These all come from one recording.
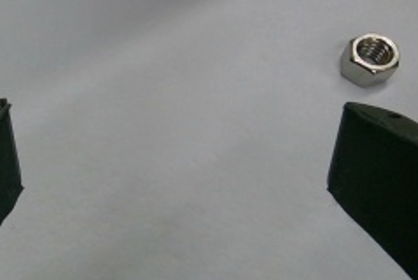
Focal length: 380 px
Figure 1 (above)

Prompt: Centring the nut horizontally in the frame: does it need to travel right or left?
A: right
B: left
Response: B

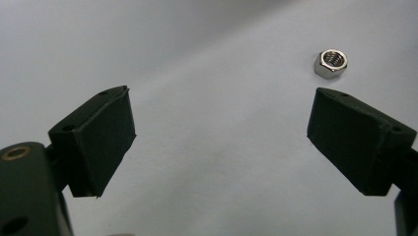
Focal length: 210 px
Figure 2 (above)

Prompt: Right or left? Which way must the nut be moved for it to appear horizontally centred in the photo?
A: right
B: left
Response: B

